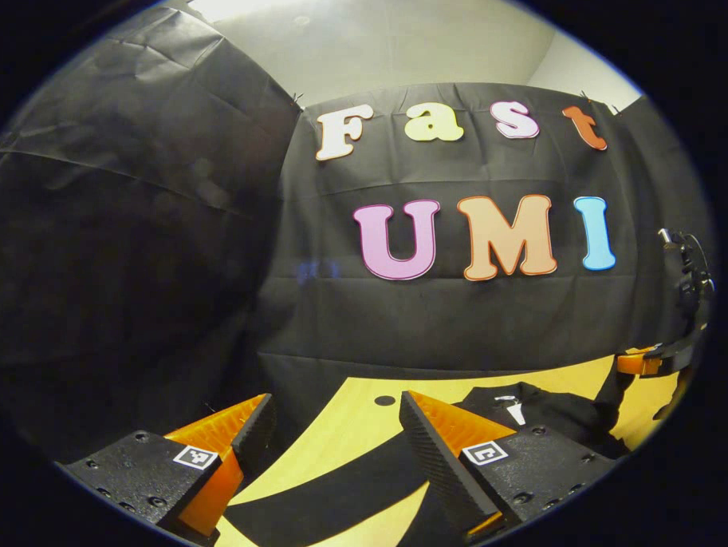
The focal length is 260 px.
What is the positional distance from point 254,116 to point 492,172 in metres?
0.873

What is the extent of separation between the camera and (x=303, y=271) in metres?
0.963

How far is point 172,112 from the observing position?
0.353 meters

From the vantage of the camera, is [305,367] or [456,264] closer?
[456,264]

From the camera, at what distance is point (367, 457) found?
1.016 feet

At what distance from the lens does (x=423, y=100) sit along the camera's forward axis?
81.4 centimetres

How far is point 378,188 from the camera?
88.6 cm

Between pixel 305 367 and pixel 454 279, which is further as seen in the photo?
pixel 305 367

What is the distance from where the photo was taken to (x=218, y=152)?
57.0 cm

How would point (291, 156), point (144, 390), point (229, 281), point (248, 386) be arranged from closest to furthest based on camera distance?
point (144, 390), point (229, 281), point (248, 386), point (291, 156)

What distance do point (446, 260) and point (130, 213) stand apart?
0.874m

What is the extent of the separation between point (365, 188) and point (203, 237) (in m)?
0.603

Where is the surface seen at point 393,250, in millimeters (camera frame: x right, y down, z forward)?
(102, -89, 856)

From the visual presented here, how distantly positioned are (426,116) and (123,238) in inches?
43.15

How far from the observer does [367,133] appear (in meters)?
0.911

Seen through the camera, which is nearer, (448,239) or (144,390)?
(144,390)

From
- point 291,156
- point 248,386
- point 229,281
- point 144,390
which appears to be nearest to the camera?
point 144,390

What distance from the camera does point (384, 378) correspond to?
84.6 centimetres

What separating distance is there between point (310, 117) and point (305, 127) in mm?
81

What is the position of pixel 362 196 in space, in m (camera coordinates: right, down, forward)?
(-0.001, -0.324, 0.907)

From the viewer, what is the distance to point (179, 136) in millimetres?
409

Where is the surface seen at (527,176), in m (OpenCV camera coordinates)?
(0.582, -0.374, 0.685)

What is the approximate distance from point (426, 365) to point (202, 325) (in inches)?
29.07
